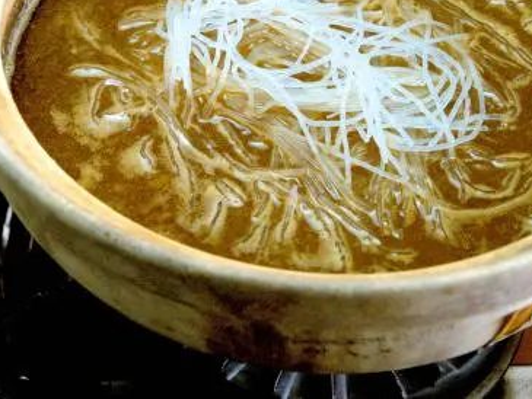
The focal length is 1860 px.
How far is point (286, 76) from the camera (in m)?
0.675
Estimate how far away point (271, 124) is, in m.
0.659
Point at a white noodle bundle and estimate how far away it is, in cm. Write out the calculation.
Pixel: (325, 66)
Opposite edges: (168, 16), (491, 118)
Size in pixels = √((491 − 168)² + (118 − 16)²) = 339 px
True size ≈ 12.4 cm
Distance from the camera = focal length × true size ÷ size in pixels = 1860 × 12.4 ÷ 339 = 68.0 cm
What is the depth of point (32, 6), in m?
0.687
